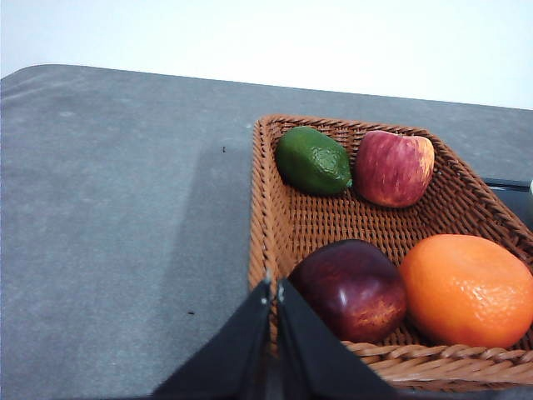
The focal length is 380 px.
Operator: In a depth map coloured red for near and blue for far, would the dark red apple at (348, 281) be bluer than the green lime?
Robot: no
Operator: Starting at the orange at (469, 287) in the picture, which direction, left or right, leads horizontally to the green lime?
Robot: left
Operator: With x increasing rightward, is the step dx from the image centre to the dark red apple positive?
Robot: yes
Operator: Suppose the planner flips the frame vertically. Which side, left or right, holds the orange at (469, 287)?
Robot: right
